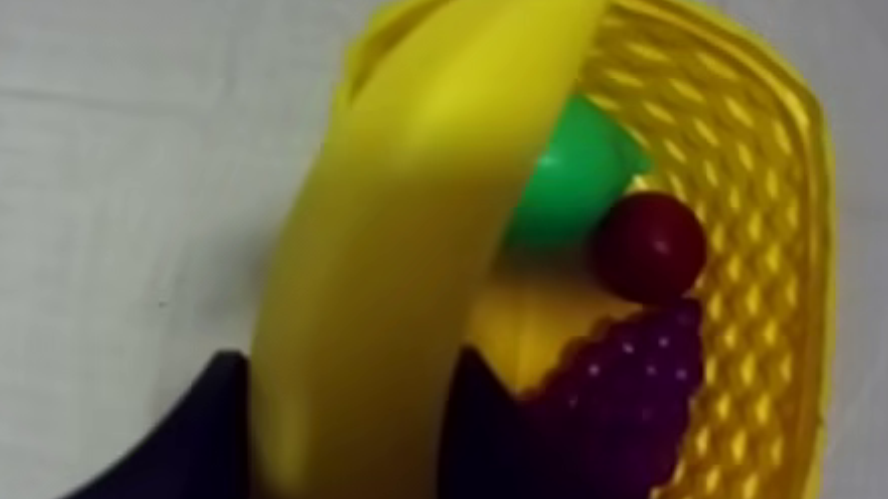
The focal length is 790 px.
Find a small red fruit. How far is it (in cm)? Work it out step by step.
Location: (651, 244)
Endpoints: (609, 289), (689, 209)
Apparent size = sqrt((689 - 609)^2 + (289 - 209)^2) = 113 px
True size ≈ 4.2 cm
Depth = focal length * true size / apparent size = 790 * 4.2 / 113 = 29.4 cm
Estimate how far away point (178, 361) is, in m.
0.306
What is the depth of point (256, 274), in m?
0.315
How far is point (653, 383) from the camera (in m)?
0.257
